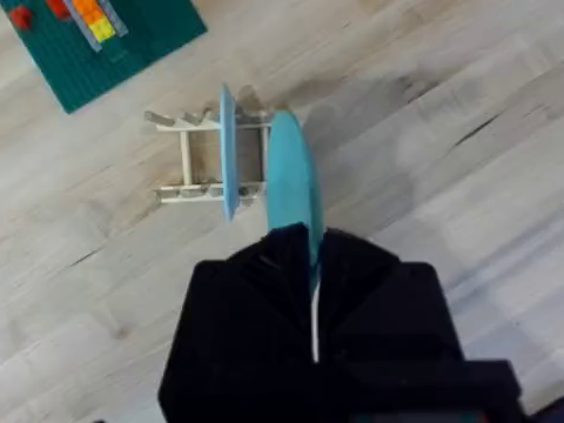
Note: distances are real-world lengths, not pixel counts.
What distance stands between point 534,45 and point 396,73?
0.136m

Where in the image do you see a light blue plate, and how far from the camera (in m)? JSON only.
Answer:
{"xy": [227, 149], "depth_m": 0.307}

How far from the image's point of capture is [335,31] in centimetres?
41.2

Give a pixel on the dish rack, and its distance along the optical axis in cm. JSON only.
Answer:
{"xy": [193, 159], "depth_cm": 42.7}

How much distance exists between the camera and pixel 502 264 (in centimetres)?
41.7

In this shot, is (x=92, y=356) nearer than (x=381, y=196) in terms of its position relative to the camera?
No

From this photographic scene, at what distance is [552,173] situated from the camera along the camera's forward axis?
16.03 inches

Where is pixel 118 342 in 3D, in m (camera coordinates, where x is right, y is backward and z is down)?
(-0.165, -0.447, 0.132)

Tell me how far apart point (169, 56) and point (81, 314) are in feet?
0.890

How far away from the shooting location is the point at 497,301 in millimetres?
420

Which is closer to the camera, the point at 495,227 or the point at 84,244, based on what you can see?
the point at 495,227

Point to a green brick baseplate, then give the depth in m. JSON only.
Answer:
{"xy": [108, 46], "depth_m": 0.360}

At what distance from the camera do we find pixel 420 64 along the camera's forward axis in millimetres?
408

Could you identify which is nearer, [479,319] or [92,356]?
[479,319]

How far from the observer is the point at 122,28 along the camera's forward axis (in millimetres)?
360

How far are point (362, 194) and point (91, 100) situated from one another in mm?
281

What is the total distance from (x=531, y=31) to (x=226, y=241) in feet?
1.189

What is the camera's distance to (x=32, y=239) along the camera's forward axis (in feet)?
1.461

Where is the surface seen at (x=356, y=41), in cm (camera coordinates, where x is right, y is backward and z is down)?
(7.2, -41.1, -16.5)

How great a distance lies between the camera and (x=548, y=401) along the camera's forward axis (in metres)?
0.423

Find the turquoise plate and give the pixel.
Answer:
(286, 176)
